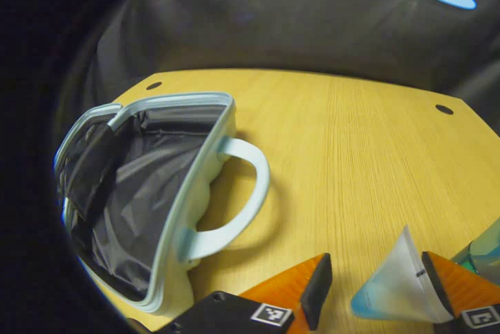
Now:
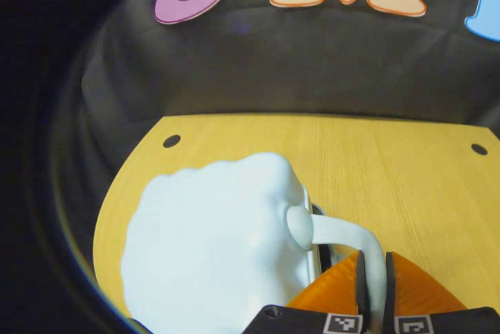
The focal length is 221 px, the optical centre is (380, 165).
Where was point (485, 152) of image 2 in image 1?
[450, 112]
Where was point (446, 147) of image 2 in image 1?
[406, 104]
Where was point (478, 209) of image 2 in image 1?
[422, 151]
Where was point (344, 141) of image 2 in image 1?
[297, 87]
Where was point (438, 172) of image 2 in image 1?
[384, 117]
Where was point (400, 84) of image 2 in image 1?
[362, 44]
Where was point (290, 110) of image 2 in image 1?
[259, 66]
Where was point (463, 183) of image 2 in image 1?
[410, 128]
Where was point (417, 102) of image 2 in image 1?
[380, 64]
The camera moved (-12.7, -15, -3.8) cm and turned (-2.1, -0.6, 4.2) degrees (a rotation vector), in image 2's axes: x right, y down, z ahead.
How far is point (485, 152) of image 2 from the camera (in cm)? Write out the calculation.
Match in image 1: (450, 112)
Lens distortion: too large to triangulate
Depth by eye ≈ 59.8 cm
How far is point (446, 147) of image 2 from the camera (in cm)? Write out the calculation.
Match in image 1: (406, 104)
Lens distortion: too large to triangulate
Depth by eye ≈ 57.5 cm
